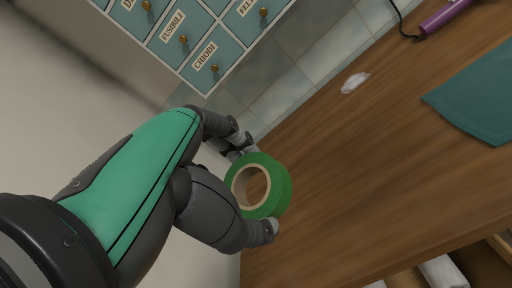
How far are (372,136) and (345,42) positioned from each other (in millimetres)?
397

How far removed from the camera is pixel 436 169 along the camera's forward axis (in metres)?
0.357

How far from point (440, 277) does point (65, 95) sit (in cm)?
93.3

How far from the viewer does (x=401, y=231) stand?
13.41 inches

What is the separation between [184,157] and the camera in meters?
0.104

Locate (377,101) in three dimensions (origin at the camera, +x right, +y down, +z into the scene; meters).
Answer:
(0.307, -0.107, 0.551)

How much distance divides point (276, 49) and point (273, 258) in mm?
626

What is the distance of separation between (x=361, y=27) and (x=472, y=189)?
23.35 inches

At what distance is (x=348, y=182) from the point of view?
0.468m

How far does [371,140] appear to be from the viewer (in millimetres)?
491

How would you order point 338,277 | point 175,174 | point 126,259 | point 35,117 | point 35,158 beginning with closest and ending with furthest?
point 126,259 → point 175,174 → point 338,277 → point 35,158 → point 35,117

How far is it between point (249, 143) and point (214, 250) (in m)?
0.542

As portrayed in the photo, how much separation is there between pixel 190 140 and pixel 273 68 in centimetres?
71.2

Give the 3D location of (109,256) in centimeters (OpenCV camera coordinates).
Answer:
(-4.2, 3.2, 6.2)

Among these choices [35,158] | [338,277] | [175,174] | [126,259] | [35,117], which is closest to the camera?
[126,259]

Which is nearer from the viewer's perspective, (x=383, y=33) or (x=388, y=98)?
(x=388, y=98)

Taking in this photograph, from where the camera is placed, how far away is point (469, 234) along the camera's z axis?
287mm

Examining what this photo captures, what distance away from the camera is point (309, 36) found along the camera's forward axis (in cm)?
71.3

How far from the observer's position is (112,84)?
746mm

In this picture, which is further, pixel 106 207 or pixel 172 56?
pixel 172 56

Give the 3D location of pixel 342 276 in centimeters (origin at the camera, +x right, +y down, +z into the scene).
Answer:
(14.5, 22.2, 36.4)

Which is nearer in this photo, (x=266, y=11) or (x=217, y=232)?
(x=217, y=232)

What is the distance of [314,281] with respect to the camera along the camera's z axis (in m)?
0.394
